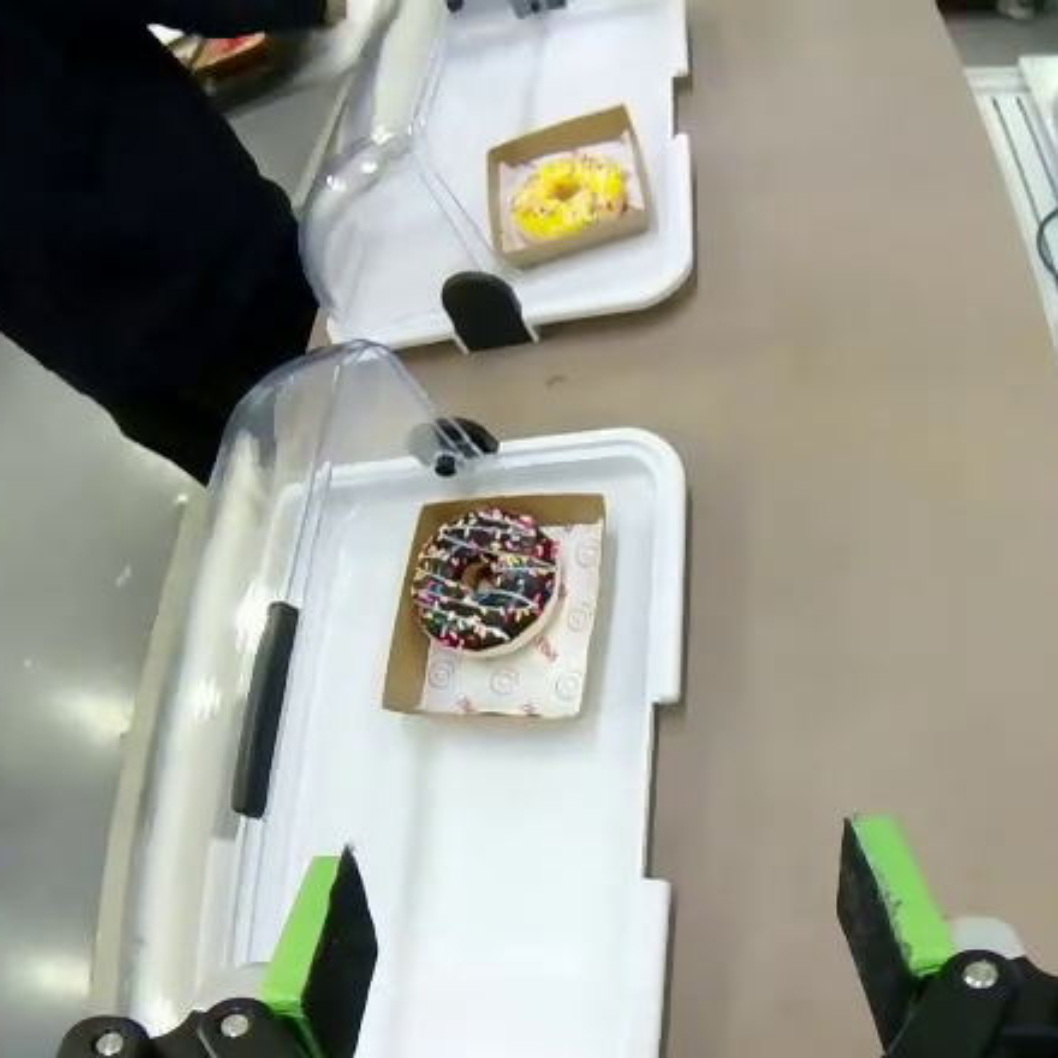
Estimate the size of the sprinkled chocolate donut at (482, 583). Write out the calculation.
Physical size ≈ 8.9 cm
Edges: (468, 649), (503, 509)
Apparent size = √((503 - 468)² + (649 - 509)²) = 144 px
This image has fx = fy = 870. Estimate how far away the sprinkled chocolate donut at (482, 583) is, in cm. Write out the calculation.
Distance = focal length · physical size / apparent size = 870 · 8.9 / 144 = 53.8 cm
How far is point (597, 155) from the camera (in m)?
0.69
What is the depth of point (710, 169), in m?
0.66
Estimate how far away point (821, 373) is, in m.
0.56
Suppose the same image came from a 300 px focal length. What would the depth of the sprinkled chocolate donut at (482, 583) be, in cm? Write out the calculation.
Distance = focal length · physical size / apparent size = 300 · 8.9 / 144 = 18.5 cm
